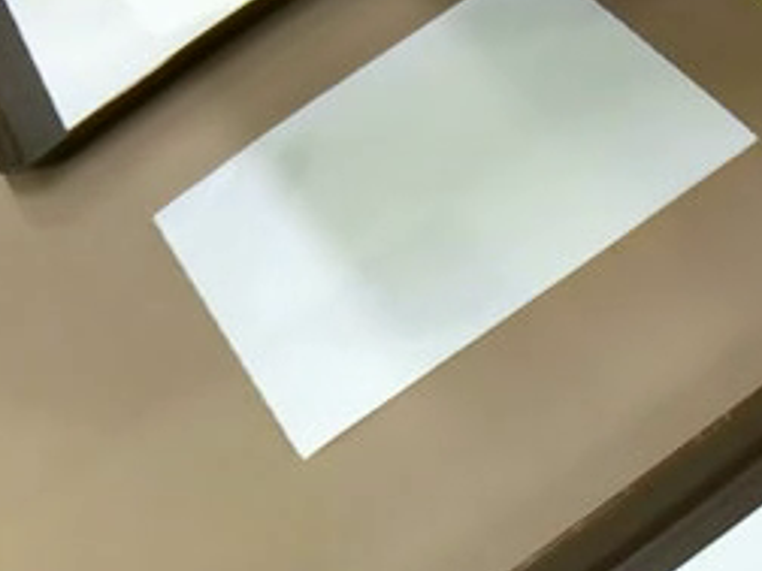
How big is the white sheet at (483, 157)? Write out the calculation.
Physical size ≈ 29.3 cm
Opposite edges: (229, 335), (645, 45)
Size in pixels = √((645 − 229)² + (335 − 45)²) = 507 px
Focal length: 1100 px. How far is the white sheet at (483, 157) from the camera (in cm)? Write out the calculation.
Distance from the camera = focal length × physical size ÷ size in pixels = 1100 × 29.3 ÷ 507 = 63.6 cm
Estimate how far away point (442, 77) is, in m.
0.635
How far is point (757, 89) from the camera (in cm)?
57.3
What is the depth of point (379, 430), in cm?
55.2
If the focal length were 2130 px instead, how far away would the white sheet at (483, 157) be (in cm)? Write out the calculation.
Distance from the camera = focal length × physical size ÷ size in pixels = 2130 × 29.3 ÷ 507 = 123.1 cm
